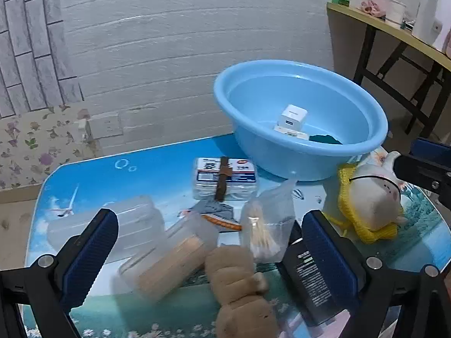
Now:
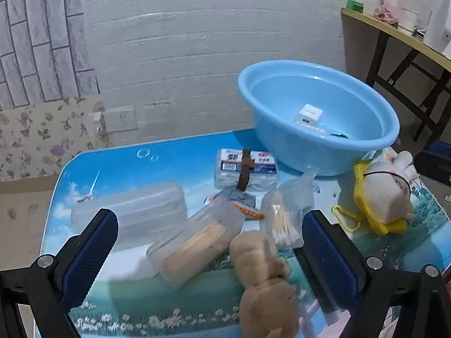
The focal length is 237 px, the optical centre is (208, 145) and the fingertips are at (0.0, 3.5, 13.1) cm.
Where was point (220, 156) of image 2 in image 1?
[197, 166]
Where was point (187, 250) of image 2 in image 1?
[162, 267]
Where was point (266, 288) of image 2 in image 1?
[241, 307]
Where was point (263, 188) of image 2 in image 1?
[243, 198]
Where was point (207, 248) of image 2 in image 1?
[183, 263]
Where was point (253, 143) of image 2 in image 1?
[233, 149]
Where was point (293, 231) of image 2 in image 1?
[273, 243]
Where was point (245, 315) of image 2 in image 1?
[220, 333]
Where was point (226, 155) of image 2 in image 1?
[203, 165]
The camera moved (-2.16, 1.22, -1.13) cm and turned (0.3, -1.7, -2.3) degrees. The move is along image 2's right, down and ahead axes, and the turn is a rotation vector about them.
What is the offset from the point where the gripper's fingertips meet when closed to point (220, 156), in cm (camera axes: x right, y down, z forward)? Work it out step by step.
In image 1: (197, 166)
Lens distortion: small
With the camera's turn undone = (197, 166) rotated by (-0.3, 1.7, 2.3) degrees = (203, 167)
Disparity in x = 203 − 220 = -17 px
Pixels from centre = 203 − 208 = -5 px
Depth = (focal length × move right − pixels from centre × move ahead) ÷ disparity = (237 × (-2.16) − (-5) × (-1.13)) ÷ (-17) = (-511.92 − 5.65) ÷ (-17) = -517.57 ÷ (-17) = 30.4 cm
Right of the camera = (x − centre x) × depth ÷ focal length = (220 − 208) × 30.4 ÷ 237 = 1.5 cm
Down from the camera = (y − centre y) × depth ÷ focal length = (156 − 145) × 30.4 ÷ 237 = 1.4 cm
From the fingertips = (right, down, depth) − fingertips = (1.5, 1.4, 30.4) − (0.0, 3.5, 13.1) = (1.5, -2.1, 17.3) cm
If I closed now, would that point be between the fingertips? no
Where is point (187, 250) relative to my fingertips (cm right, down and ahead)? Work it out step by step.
In image 1: (162, 267)
Lens distortion: too large to triangulate
Depth ≈ 19.1 cm
Right of the camera ≈ -1.9 cm
Down from the camera ≈ 9.2 cm
From the fingertips = (right, down, depth) − fingertips = (-1.9, 9.2, 19.1) − (0.0, 3.5, 13.1) = (-1.9, 5.7, 6.0) cm
If I closed now, would that point be between the fingertips? no
